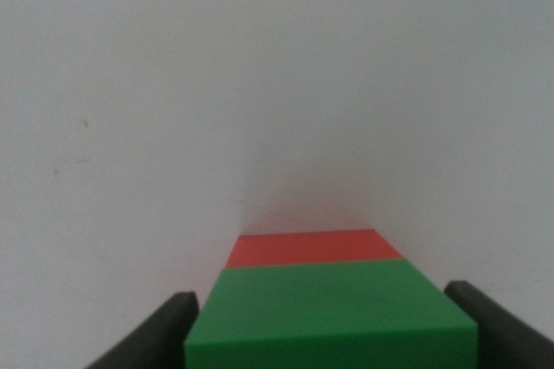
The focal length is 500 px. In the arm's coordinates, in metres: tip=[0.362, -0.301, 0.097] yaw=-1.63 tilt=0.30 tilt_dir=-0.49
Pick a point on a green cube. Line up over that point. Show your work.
Green cube: pixel (329, 328)
Where the gripper would land: (328, 327)
Gap right in the picture ≈ -0.004 m
Gap up in the picture ≈ 0.011 m
Picture right, in the arm's axes = (cos(yaw), sin(yaw)) = (cos(-1.63), sin(-1.63)) = (-0.059, -0.998)
Picture up, in the arm's axes = (-sin(yaw), cos(yaw)) = (0.998, -0.059)
Move = gap right * picture right + gap up * picture up = -0.004 * (-0.059, -0.998) + 0.011 * (0.998, -0.059) = (0.011, 0.003) m
Target = tip + move = (0.362, -0.301) + (0.011, 0.003) = (0.373, -0.298) m
Distance to move = sqrt(0.011^2 + 0.003^2) = 0.011 m
Lined up to begin with (within 0.02 m)? 0.011 < 0.02, so yes
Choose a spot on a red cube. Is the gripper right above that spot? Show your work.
Red cube: pixel (312, 247)
Where the gripper would land: (328, 327)
Gap right in the picture ≈ 0.001 m
Gap up in the picture ≈ 0.012 m
Picture right, in the arm's axes = (cos(yaw), sin(yaw)) = (cos(-1.63), sin(-1.63)) = (-0.059, -0.998)
Picture up, in the arm's axes = (-sin(yaw), cos(yaw)) = (0.998, -0.059)
Move = gap right * picture right + gap up * picture up = 0.001 * (-0.059, -0.998) + 0.012 * (0.998, -0.059) = (0.012, -0.002) m
Target = tip + move = (0.362, -0.301) + (0.012, -0.002) = (0.374, -0.303) m
Distance to move = sqrt(0.012^2 + (-0.002)^2) = 0.012 m
Lined up (within 0.02 m)? 0.012 < 0.02, so yes
